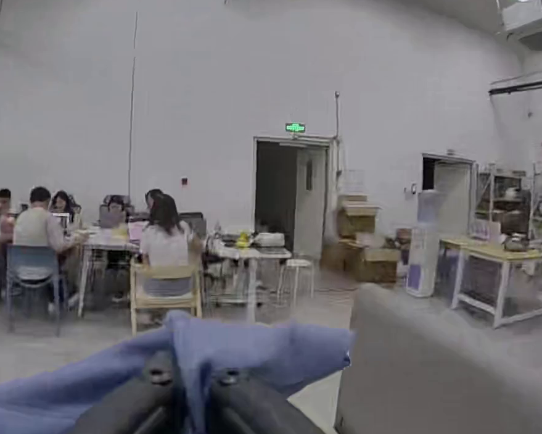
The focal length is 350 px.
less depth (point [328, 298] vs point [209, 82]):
point [328, 298]
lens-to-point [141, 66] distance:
513 cm
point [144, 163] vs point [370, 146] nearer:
point [144, 163]
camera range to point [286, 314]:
368 cm
